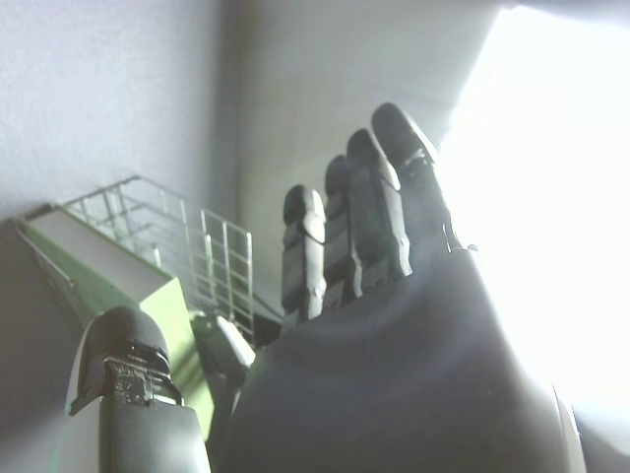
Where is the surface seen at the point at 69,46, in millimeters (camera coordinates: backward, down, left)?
(-233, -149, 198)

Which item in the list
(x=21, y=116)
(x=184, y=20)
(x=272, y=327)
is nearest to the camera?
(x=21, y=116)

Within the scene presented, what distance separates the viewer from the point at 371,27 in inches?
14.25

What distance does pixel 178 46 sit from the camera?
0.32 m

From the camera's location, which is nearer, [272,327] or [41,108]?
[41,108]

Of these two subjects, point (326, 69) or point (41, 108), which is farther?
point (326, 69)

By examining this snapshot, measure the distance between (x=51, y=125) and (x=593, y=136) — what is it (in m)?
0.52

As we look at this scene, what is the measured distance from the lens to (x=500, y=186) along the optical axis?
39.9 centimetres

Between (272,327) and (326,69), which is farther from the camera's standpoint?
(272,327)

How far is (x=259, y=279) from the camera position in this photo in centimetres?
58.4

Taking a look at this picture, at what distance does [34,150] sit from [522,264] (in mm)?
535

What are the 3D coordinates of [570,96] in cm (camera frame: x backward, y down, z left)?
(-33.7, -16.0, -25.4)

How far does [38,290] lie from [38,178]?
0.349 feet

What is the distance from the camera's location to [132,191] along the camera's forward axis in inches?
13.14

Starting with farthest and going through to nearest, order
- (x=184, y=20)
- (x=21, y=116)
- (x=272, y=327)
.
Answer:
(x=272, y=327), (x=184, y=20), (x=21, y=116)

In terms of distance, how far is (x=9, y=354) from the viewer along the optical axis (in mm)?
281

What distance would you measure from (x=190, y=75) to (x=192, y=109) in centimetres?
3.6

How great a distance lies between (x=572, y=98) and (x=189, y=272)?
0.52m

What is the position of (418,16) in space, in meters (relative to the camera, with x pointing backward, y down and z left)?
(-0.346, -0.250, -0.093)

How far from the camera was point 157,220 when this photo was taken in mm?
375

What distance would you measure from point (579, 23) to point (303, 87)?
0.30m

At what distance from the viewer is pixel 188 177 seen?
1.303 feet

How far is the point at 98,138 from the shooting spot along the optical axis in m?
0.28
